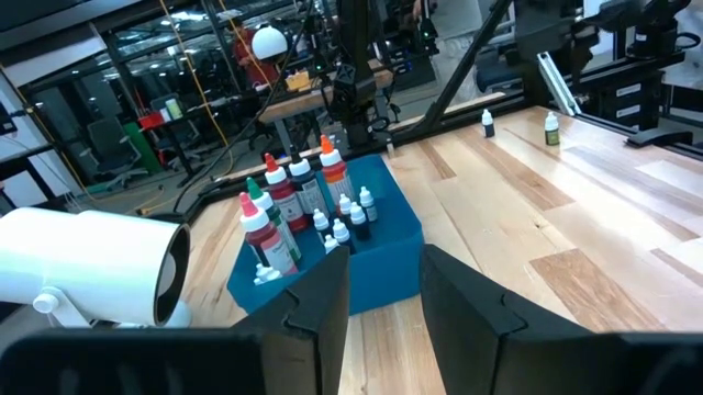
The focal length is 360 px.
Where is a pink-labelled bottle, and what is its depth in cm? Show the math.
Pixel: (261, 236)
Endpoints: (249, 244), (275, 228)
Span in the image = sqrt((275 - 249)**2 + (244 - 228)**2) = 31 px
True span ~ 3.2 cm
Depth = focal length * true span / span in the image = 360 * 3.2 / 31 = 37.2 cm
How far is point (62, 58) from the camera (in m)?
3.594
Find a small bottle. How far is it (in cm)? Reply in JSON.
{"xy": [359, 224], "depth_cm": 44.3}
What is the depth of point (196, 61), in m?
3.570
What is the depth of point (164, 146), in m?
3.674
